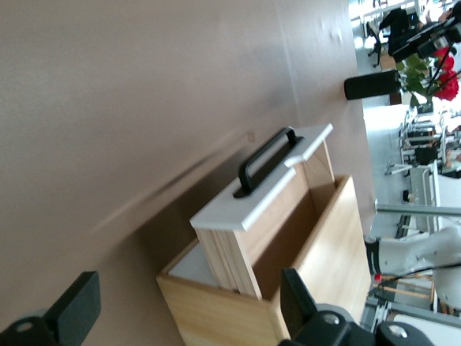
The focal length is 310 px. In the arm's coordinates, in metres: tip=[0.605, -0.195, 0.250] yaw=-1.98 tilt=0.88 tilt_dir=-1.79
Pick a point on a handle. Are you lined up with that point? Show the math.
Handle: pixel (245, 180)
Where the gripper would land if lowered vertically: (20, 228)
Error right in the picture ≈ 0.214 m
Error up in the picture ≈ 0.048 m
Picture right, in the arm's axes = (cos(yaw), sin(yaw)) = (cos(-1.98), sin(-1.98)) = (-0.398, -0.917)
Picture up, in the arm's axes = (-sin(yaw), cos(yaw)) = (0.917, -0.398)
Move = error right × picture right + error up × picture up = 0.214 × (-0.398, -0.917) + 0.048 × (0.917, -0.398) = (-0.041, -0.215) m
Goal = tip + move = (0.605, -0.195) + (-0.041, -0.215) = (0.564, -0.410) m
Distance to move = √((-0.041)² + (-0.215)²) = 0.219 m
Lined up (within 0.02 m)? 0.219 ≥ 0.02, so no
